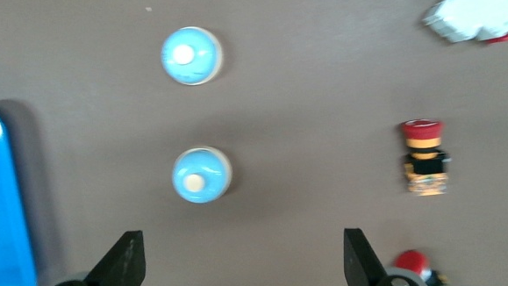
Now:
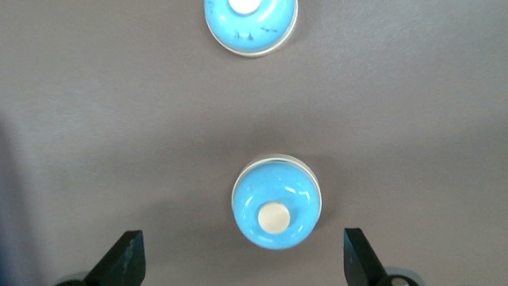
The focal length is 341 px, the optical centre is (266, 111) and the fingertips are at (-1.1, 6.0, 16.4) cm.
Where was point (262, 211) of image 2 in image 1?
[187, 180]
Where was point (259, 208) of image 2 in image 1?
[187, 177]
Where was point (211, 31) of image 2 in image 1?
[165, 70]
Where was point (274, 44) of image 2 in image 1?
[203, 80]
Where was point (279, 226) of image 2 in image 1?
[198, 188]
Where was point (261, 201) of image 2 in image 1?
[187, 174]
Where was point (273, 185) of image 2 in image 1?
[196, 165]
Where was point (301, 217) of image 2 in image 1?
[213, 183]
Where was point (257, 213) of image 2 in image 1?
[186, 180]
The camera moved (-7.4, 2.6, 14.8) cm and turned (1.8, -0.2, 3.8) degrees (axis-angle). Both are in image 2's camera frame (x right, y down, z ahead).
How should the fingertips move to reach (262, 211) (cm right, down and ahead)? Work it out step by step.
Same point in image 1: (187, 180)
Lens distortion: small
Without the rotation = (187, 180) rotated by (-1.8, 0.2, -3.8) degrees = (193, 196)
Shift in x = 193 − 262 = -69 px
Pixels from centre = 193 − 266 = -73 px
Depth = (focal length × move right − pixels from centre × move ahead) ÷ shift = (341 × (-7.4) − (-73) × 14.8) ÷ (-69) = (-2523.4 − (-1080.4)) ÷ (-69) = -1443 ÷ (-69) = 20.9 cm
Right of the camera = (x − centre x) × depth ÷ focal length = (262 − 266) × 20.9 ÷ 341 = -0.2 cm
Down from the camera = (y − centre y) × depth ÷ focal length = (211 − 111) × 20.9 ÷ 341 = 6.1 cm
Offset = (right, down, depth) − fingertips = (-0.2, 6.1, 20.9) − (-1.1, 6.0, 16.4) = (0.9, 0.1, 4.5) cm
Between the fingers? no
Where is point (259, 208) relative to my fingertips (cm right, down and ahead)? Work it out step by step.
Same point in image 1: (187, 177)
Lens distortion: small
Without the rotation = (187, 177) rotated by (-1.8, 0.2, -3.8) degrees = (193, 193)
Shift in x = 193 − 259 = -66 px
Pixels from centre = 193 − 266 = -73 px
Depth = (focal length × move right − pixels from centre × move ahead) ÷ shift = (341 × (-7.4) − (-73) × 14.8) ÷ (-66) = (-2523.4 − (-1080.4)) ÷ (-66) = -1443 ÷ (-66) = 21.9 cm
Right of the camera = (x − centre x) × depth ÷ focal length = (259 − 266) × 21.9 ÷ 341 = -0.4 cm
Down from the camera = (y − centre y) × depth ÷ focal length = (208 − 111) × 21.9 ÷ 341 = 6.2 cm
Offset = (right, down, depth) − fingertips = (-0.4, 6.2, 21.9) − (-1.1, 6.0, 16.4) = (0.7, 0.2, 5.5) cm
Between the fingers? no
